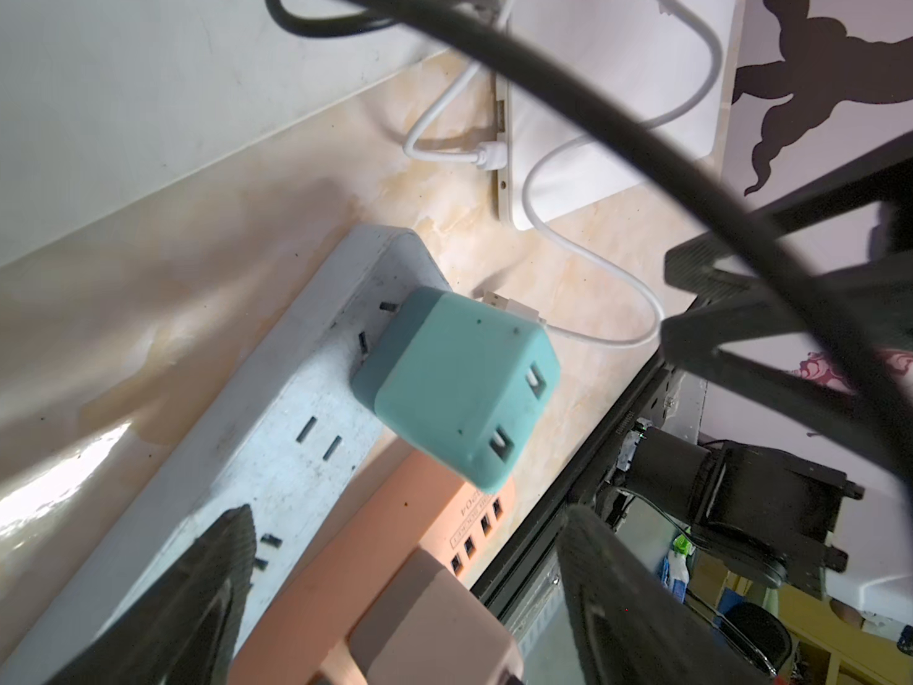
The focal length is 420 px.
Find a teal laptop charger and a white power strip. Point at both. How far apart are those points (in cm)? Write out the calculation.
Teal laptop charger: at (456, 377), depth: about 10.9 cm
White power strip: at (283, 436), depth: about 11.6 cm
Gap across the image: about 5.0 cm
Depth gap = 11.6 - 10.9 = 0.7 cm
Total distance = sqrt(gap across the image^2 + depth gap^2) = sqrt(5.0^2 + 0.7^2) = 5.0 cm
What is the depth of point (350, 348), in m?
0.13
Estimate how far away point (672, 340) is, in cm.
13.2
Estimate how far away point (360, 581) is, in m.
0.16
